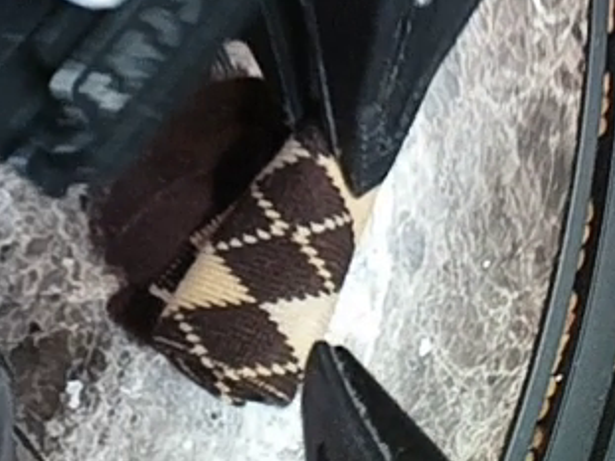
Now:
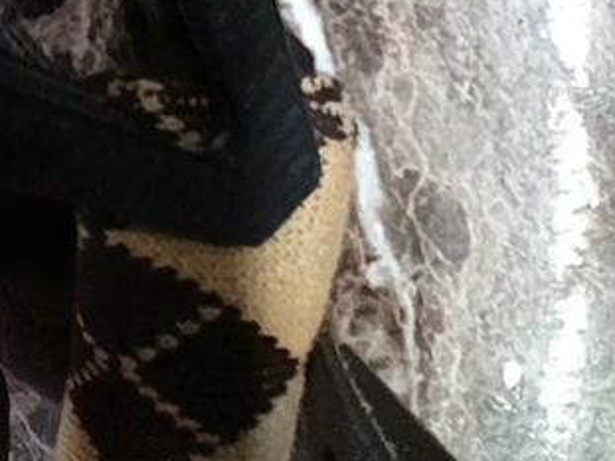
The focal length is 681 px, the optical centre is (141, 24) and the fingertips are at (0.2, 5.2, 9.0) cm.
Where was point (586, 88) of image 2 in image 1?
[495, 204]
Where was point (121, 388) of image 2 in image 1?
[293, 242]
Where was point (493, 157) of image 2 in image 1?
[446, 219]
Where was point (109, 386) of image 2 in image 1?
[285, 240]
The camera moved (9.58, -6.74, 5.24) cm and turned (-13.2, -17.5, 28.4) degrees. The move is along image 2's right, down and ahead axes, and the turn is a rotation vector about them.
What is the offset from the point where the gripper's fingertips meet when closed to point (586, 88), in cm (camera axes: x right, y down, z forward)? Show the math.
In image 1: (495, 204)
Lens distortion: noticeable, but triangulation still works here
Without the rotation = (495, 204) rotated by (13.2, 17.5, -28.4) degrees = (828, -223)
Disparity in y = -223 - 88 = -311 px
Pixels from centre = -223 - 24 = -247 px
Depth = (focal length * move down - pixels from centre * move ahead) / disparity = (681 * (-6.74) - (-247) * 5.24) / (-311) = (-4589.94 - (-1294.28)) / (-311) = -3295.66 / (-311) = 10.6 cm
Right of the camera ≈ 8.1 cm
Down from the camera ≈ 1.2 cm
Offset = (right, down, depth) - fingertips = (8.1, 1.2, 10.6) - (0.2, 5.2, 9.0) = (7.9, -4.0, 1.6) cm
Between the fingers? no
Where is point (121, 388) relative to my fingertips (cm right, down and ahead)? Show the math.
In image 1: (293, 242)
Lens distortion: noticeable, but triangulation still works here
Without the rotation = (293, 242) rotated by (13.2, 17.5, -28.4) degrees = (578, -60)
Disparity in x = 578 - 121 = 457 px
Pixels from centre = 578 - 141 = 437 px
Depth = (focal length * move right - pixels from centre * move ahead) / disparity = (681 * 9.58 - 437 * 5.24) / 457 = (6523.98 - 2289.88) / 457 = 4234.1 / 457 = 9.3 cm
Right of the camera ≈ -0.3 cm
Down from the camera ≈ 5.5 cm
Offset = (right, down, depth) - fingertips = (-0.3, 5.5, 9.3) - (0.2, 5.2, 9.0) = (-0.5, 0.3, 0.3) cm
Between the fingers? yes
